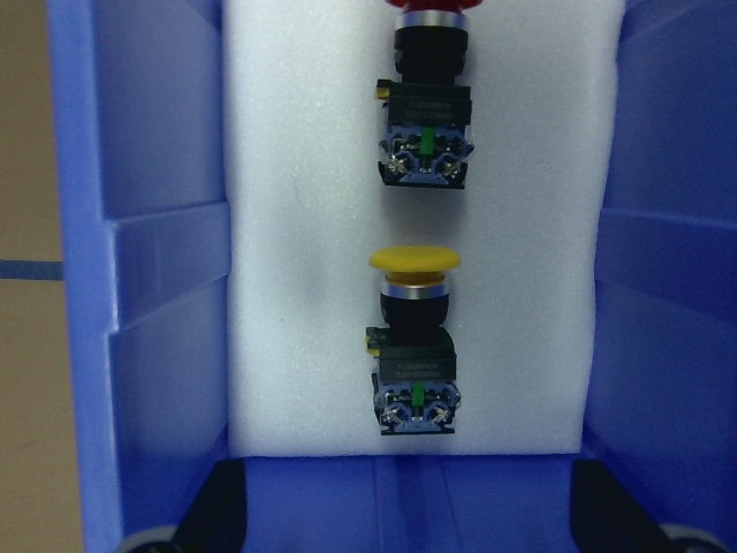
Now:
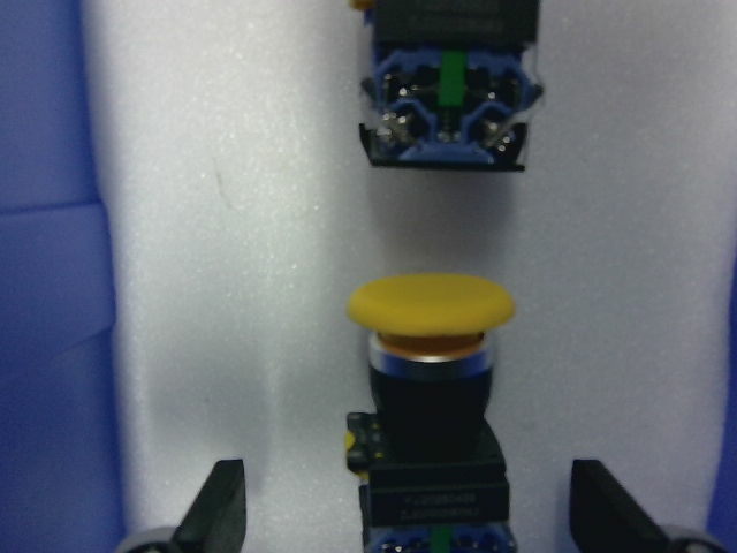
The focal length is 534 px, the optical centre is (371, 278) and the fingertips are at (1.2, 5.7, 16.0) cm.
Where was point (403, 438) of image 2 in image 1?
[398, 333]
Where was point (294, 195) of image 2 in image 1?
[338, 199]
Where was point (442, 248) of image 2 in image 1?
[424, 231]
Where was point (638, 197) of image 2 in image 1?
[538, 204]
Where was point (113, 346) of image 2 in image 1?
[228, 285]
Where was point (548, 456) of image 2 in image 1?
[486, 358]
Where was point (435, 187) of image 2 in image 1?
[419, 196]
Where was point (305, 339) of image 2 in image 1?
[342, 283]
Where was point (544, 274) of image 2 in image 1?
[483, 248]
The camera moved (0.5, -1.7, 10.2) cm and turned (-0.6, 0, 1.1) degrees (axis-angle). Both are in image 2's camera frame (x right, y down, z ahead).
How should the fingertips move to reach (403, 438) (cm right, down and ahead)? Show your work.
In image 1: (398, 333)
Lens distortion: small
Without the rotation = (398, 333) rotated by (0.6, 0, -1.1) degrees = (399, 327)
Disparity in y = 327 − 438 = -111 px
Pixels from centre = 327 − 278 = 49 px
Depth = (focal length × move down − pixels from centre × move ahead) ÷ disparity = (534 × (-1.7) − 49 × 10.2) ÷ (-111) = (-907.8 − 499.8) ÷ (-111) = -1407.6 ÷ (-111) = 12.7 cm
Right of the camera = (x − centre x) × depth ÷ focal length = (403 − 371) × 12.7 ÷ 534 = 0.8 cm
Down from the camera = (y − centre y) × depth ÷ focal length = (438 − 278) × 12.7 ÷ 534 = 3.8 cm
Offset = (right, down, depth) − fingertips = (0.8, 3.8, 12.7) − (1.2, 5.7, 16.0) = (-0.4, -1.9, -3.3) cm
Between the fingers? no
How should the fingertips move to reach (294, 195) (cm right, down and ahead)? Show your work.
In image 1: (338, 199)
Lens distortion: small
Without the rotation = (338, 199) rotated by (0.6, 0, -1.1) degrees = (336, 194)
Disparity in x = 336 − 294 = 42 px
Pixels from centre = 336 − 371 = -35 px
Depth = (focal length × move right − pixels from centre × move ahead) ÷ disparity = (534 × 0.5 − (-35) × 10.2) ÷ 42 = (267 − (-357)) ÷ 42 = 624 ÷ 42 = 14.9 cm
Right of the camera = (x − centre x) × depth ÷ focal length = (294 − 371) × 14.9 ÷ 534 = -2.1 cm
Down from the camera = (y − centre y) × depth ÷ focal length = (195 − 278) × 14.9 ÷ 534 = -2.3 cm
Offset = (right, down, depth) − fingertips = (-2.1, -2.3, 14.9) − (1.2, 5.7, 16.0) = (-3.3, -8.0, -1.1) cm
Between the fingers? no
